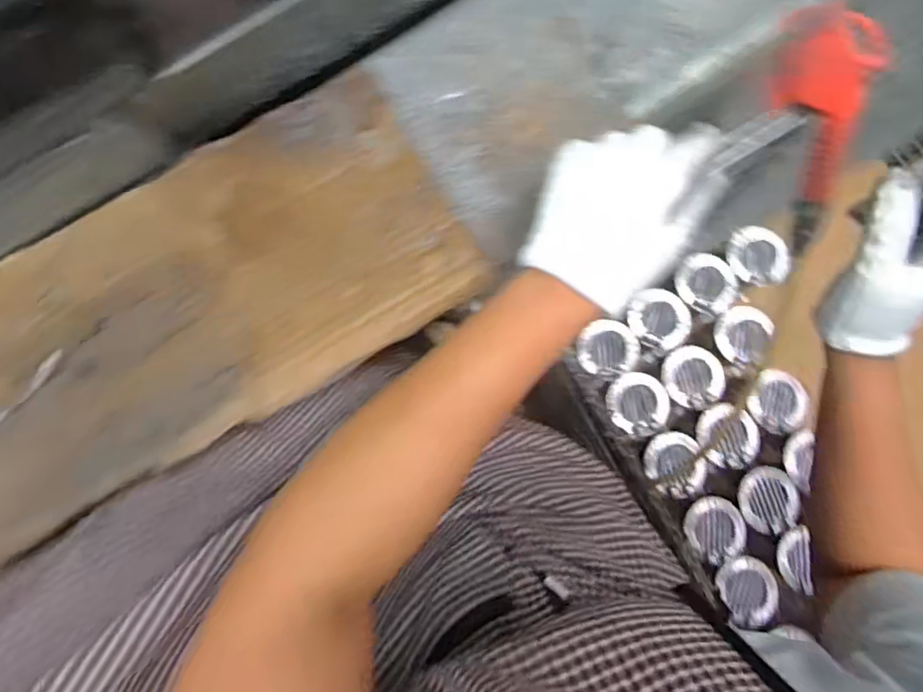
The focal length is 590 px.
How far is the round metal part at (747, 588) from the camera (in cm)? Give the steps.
Opposite edges: (747, 555), (747, 629)
Physical size ≈ 10.5 cm
Size in pixels = 629 - 555 = 74 px
Distance from the camera = focal length × physical size / size in pixels = 590 × 10.5 / 74 = 83.7 cm
